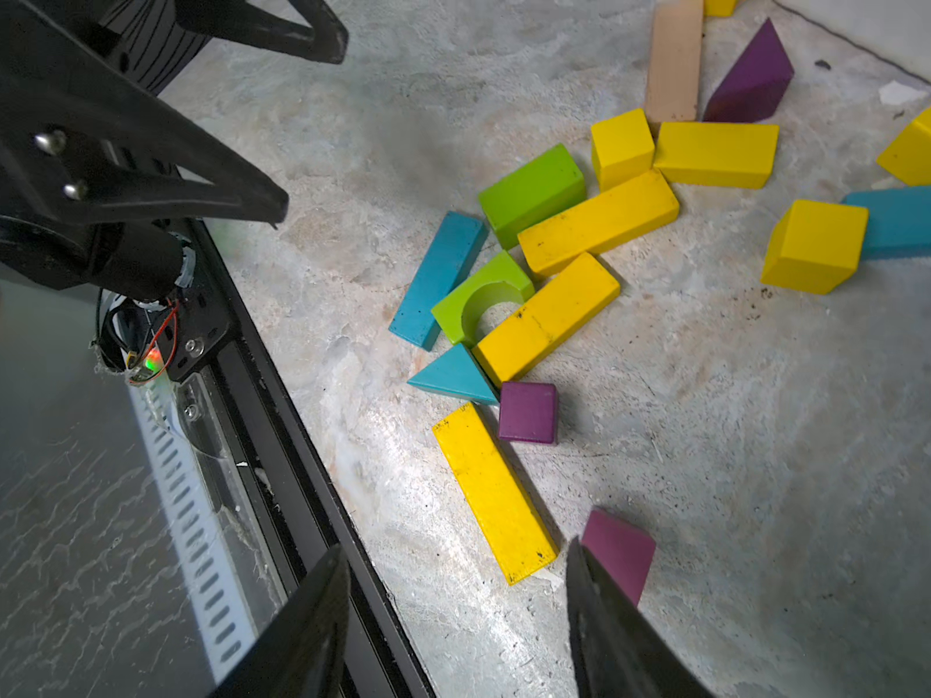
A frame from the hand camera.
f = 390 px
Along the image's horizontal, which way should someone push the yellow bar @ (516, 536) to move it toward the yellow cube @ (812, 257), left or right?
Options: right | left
right

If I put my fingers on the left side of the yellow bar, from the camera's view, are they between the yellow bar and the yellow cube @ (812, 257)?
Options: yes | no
no

